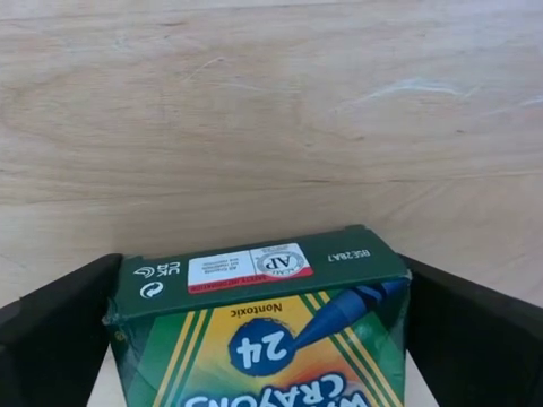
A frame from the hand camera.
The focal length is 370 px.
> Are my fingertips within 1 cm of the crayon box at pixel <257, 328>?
No.
